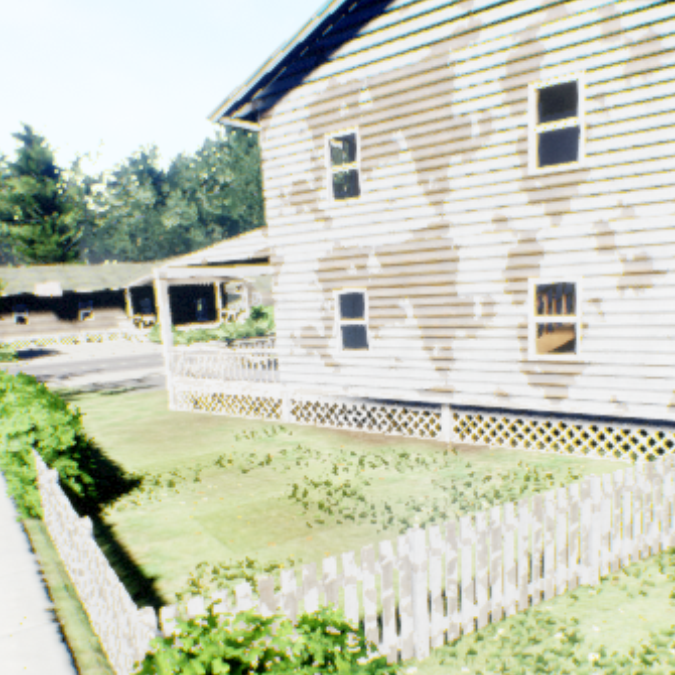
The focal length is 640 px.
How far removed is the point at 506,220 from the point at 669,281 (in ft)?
10.8

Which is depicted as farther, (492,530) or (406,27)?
(406,27)

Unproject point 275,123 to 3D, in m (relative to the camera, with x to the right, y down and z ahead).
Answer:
(-1.50, -5.10, 16.71)

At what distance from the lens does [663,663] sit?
5467 mm

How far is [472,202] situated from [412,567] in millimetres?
9285

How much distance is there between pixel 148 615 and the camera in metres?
4.49

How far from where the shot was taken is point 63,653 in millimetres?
6194

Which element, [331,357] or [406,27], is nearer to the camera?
[406,27]

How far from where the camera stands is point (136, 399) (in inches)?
918

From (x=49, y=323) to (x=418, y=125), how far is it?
48048 millimetres

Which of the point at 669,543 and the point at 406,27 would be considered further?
the point at 406,27

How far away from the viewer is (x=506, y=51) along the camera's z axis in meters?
12.8

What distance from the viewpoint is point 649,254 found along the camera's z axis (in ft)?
37.3

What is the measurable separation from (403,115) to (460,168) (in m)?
1.80

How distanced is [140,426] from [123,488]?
254 inches

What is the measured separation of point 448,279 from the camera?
13950 mm

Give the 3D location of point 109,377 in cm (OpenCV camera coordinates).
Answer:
(-1049, 203, 3019)

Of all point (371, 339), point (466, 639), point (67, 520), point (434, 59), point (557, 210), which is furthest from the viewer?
point (371, 339)

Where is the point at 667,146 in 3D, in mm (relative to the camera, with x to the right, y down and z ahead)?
(5525, -3114, 11107)

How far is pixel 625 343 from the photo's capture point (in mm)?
11704

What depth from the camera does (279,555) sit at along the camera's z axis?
8.55m

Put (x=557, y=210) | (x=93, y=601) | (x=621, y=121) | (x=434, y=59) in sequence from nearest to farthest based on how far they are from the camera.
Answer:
1. (x=93, y=601)
2. (x=621, y=121)
3. (x=557, y=210)
4. (x=434, y=59)

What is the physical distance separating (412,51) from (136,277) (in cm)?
4616
